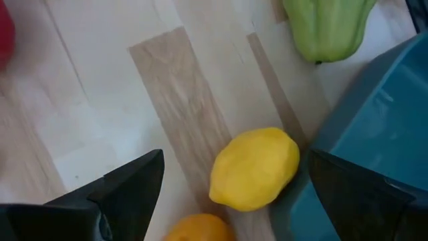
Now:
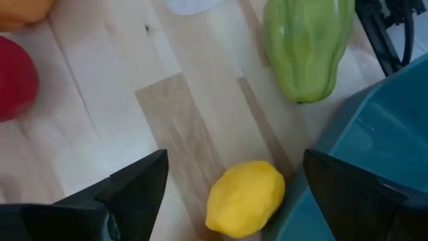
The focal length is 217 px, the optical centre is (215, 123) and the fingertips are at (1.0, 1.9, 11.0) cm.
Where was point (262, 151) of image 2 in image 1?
[272, 118]
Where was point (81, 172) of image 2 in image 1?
[69, 139]
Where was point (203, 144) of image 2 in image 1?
[207, 108]
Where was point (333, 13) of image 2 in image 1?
out of view
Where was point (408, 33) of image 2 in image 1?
out of view
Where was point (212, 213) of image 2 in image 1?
[216, 184]
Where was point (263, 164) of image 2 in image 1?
[274, 131]
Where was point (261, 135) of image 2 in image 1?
[271, 99]
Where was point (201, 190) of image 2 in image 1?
[203, 158]
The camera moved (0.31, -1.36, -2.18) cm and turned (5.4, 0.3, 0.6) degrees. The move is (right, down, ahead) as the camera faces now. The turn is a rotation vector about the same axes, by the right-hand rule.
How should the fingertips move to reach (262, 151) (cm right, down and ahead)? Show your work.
In image 1: (272, 118)
Lens distortion: small
Corrected for the turn = (272, 118) rotated by (-5.4, -0.3, -0.6) degrees = (271, 138)
Parallax in y = 138 - 151 = -13 px
Pixels from centre = 138 - 123 = 15 px
Depth = (focal length · move down - pixels from centre · move ahead) / parallax = (217 · (-1.36) - 15 · (-2.18)) / (-13) = (-295.12 - (-32.7)) / (-13) = -262.42 / (-13) = 20.2 cm
Right of the camera = (x - centre x) · depth / focal length = (262 - 215) · 20.2 / 217 = 4.4 cm
Down from the camera = (y - centre y) · depth / focal length = (151 - 123) · 20.2 / 217 = 2.6 cm
Offset = (right, down, depth) - fingertips = (4.4, 2.6, 20.2) - (1.0, 1.9, 11.0) = (3.4, 0.7, 9.2) cm
Between the fingers? no
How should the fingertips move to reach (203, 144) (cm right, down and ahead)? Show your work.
In image 1: (207, 108)
Lens distortion: small
Corrected for the turn = (207, 108) rotated by (-5.4, -0.3, -0.6) degrees = (206, 129)
Parallax in y = 129 - 144 = -15 px
Pixels from centre = 129 - 123 = 6 px
Depth = (focal length · move down - pixels from centre · move ahead) / parallax = (217 · (-1.36) - 6 · (-2.18)) / (-15) = (-295.12 - (-13.08)) / (-15) = -282.04 / (-15) = 18.8 cm
Right of the camera = (x - centre x) · depth / focal length = (203 - 215) · 18.8 / 217 = -1.0 cm
Down from the camera = (y - centre y) · depth / focal length = (144 - 123) · 18.8 / 217 = 1.8 cm
Offset = (right, down, depth) - fingertips = (-1.0, 1.8, 18.8) - (1.0, 1.9, 11.0) = (-2.0, -0.1, 7.8) cm
Between the fingers? no
